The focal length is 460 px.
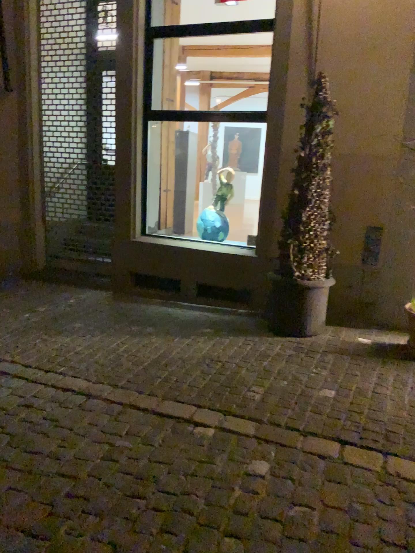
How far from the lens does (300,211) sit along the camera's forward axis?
156 inches

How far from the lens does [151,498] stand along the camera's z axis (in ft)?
6.69

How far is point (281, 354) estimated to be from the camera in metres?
3.61

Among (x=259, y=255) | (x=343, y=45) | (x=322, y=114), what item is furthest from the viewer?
(x=259, y=255)

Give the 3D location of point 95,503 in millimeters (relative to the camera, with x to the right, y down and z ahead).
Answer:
(-490, 1023, 2008)

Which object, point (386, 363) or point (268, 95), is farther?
point (268, 95)

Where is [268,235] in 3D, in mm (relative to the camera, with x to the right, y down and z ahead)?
(626, -357, 4668)

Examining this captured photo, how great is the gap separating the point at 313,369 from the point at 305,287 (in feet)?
2.68

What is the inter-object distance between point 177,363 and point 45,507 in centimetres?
162

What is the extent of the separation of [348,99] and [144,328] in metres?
2.76

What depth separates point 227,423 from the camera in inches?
106

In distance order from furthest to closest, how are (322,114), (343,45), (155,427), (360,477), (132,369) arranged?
(343,45)
(322,114)
(132,369)
(155,427)
(360,477)

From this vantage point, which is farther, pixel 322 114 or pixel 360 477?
pixel 322 114

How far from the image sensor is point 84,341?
3887 millimetres

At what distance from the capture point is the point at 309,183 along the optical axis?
3.87 meters

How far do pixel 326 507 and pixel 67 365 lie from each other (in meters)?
2.15

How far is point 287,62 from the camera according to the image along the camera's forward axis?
168 inches

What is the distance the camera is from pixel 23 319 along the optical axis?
14.6 feet

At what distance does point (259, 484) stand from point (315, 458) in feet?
1.27

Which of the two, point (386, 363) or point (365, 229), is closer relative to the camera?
point (386, 363)

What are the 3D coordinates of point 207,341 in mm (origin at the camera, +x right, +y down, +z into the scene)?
(7, 599, 3861)

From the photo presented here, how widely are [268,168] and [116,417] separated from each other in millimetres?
2879

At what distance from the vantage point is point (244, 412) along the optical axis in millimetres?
2797
